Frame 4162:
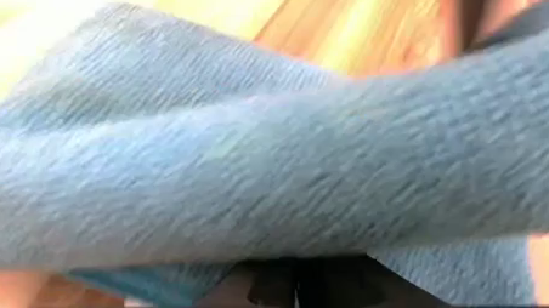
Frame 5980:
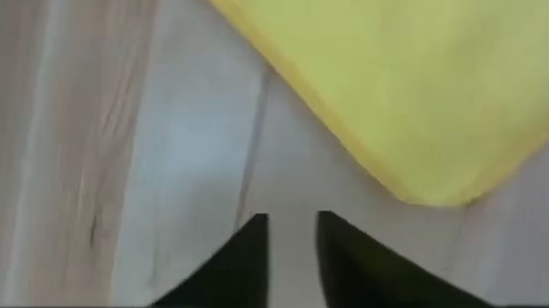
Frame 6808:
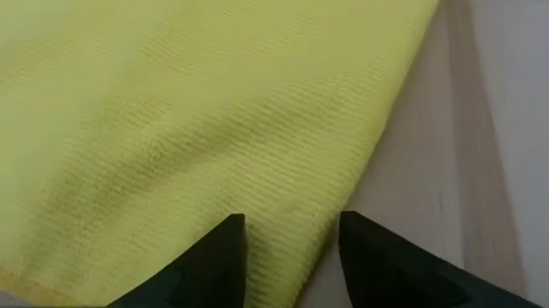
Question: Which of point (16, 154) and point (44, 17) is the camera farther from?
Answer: Point (44, 17) is further.

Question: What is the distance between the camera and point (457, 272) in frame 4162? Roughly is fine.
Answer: 116 mm.

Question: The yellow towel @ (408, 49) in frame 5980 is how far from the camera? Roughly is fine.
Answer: I'd say 131 mm.

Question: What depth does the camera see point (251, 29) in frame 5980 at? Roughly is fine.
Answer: The depth is 136 mm.

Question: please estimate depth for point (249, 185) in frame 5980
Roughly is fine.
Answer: Point (249, 185) in frame 5980 sits about 137 mm away.

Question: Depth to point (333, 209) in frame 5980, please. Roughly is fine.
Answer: Estimated at 135 mm.

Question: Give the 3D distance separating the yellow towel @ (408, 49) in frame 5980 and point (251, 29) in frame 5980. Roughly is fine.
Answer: Estimated: 52 mm.

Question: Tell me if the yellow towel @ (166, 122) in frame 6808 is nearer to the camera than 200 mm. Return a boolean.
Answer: true

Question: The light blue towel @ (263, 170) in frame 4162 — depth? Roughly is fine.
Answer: Close to 71 mm.

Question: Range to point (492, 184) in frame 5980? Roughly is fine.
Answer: It's roughly 129 mm from the lens.

